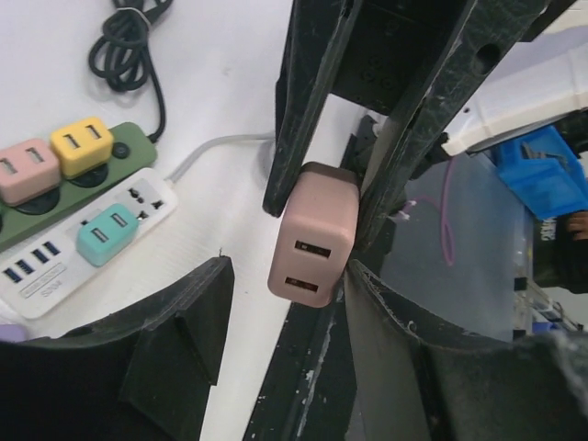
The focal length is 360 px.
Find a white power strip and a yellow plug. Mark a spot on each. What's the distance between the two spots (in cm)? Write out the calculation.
White power strip: at (48, 282), depth ~ 27.8 cm
Yellow plug: at (83, 144), depth ~ 27.4 cm
Gap in the image plane ~ 11.1 cm
Depth gap = 27.8 - 27.4 = 0.4 cm
Total distance = sqrt(gap in the image plane**2 + depth gap**2) = sqrt(11.1**2 + 0.4**2) = 11.1 cm
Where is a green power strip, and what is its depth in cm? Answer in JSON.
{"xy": [19, 225], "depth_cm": 27.8}
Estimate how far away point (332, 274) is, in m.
0.13
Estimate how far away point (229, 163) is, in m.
0.43
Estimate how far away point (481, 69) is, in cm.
11.6
